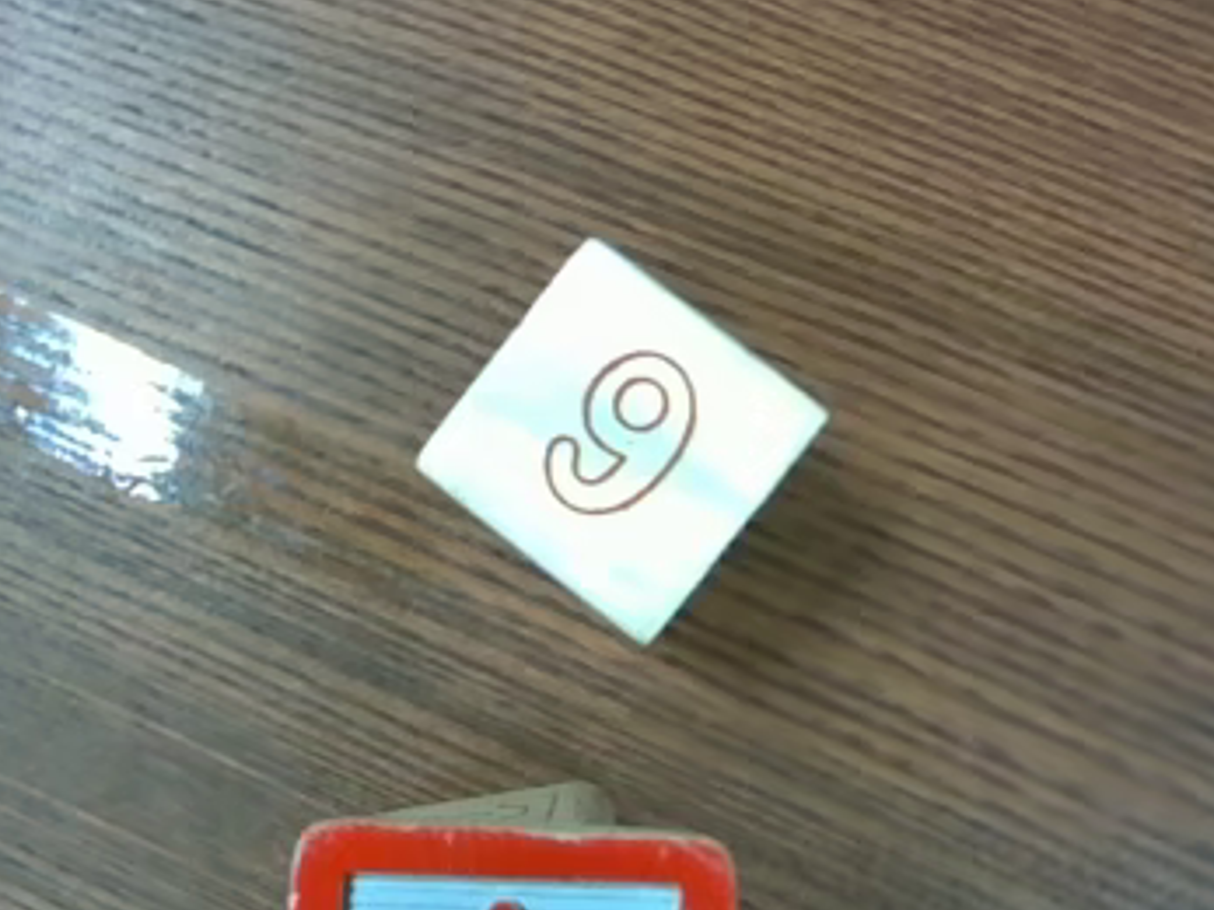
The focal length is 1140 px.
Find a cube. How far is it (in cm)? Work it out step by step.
Location: (620, 435)
Edge pixels: (504, 347), (737, 531)
Size in the image = √((737 - 504)² + (531 - 347)²) = 297 px
Real size ≈ 2.9 cm
Depth = focal length × real size / size in the image = 1140 × 2.9 / 297 = 11.1 cm
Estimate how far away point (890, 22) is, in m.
0.14
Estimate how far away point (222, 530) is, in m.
0.15
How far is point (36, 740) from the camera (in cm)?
15.0
